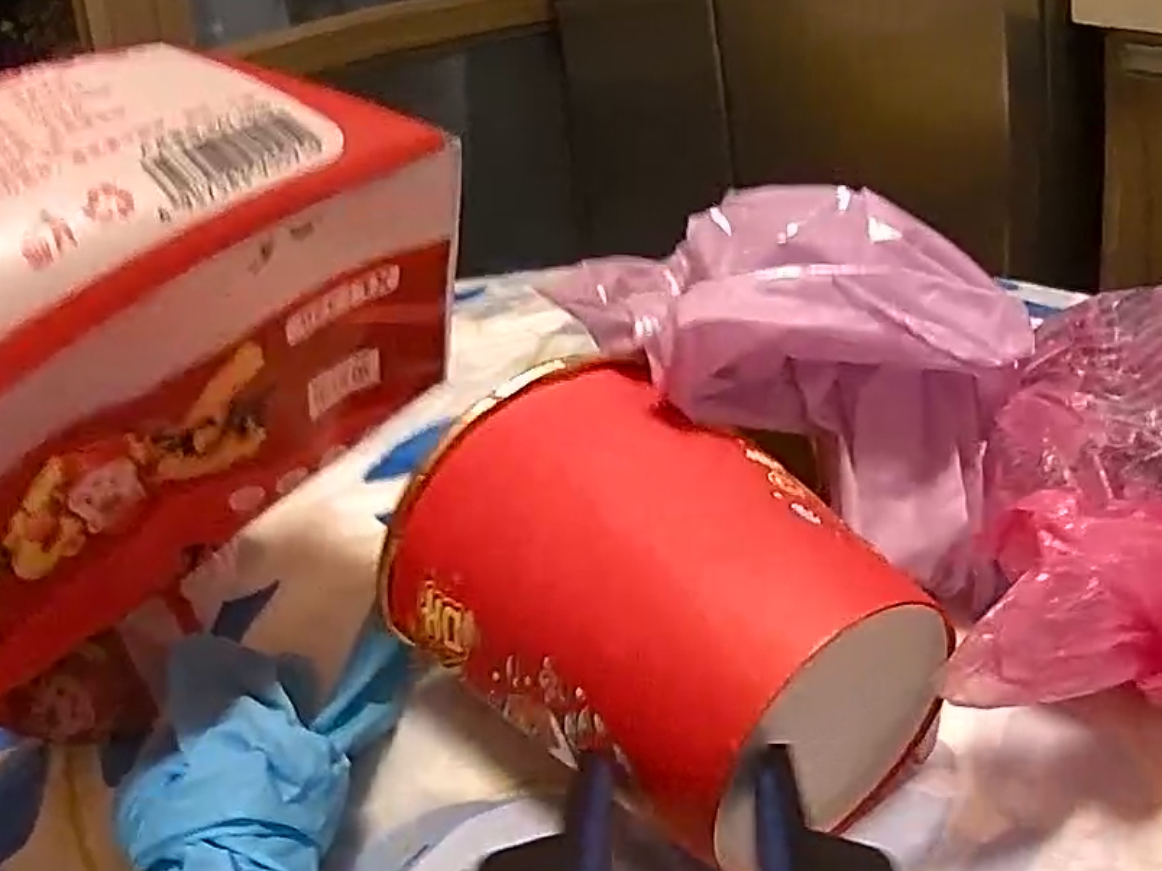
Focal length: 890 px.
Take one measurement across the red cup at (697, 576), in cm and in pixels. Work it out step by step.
True size ~ 5.5 cm
Edges: (559, 752), (784, 467)
Size in the image = sqrt((784 - 559)**2 + (752 - 467)**2) = 363 px
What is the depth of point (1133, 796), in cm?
13.8
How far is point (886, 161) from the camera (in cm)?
76.9
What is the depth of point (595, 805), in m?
0.11
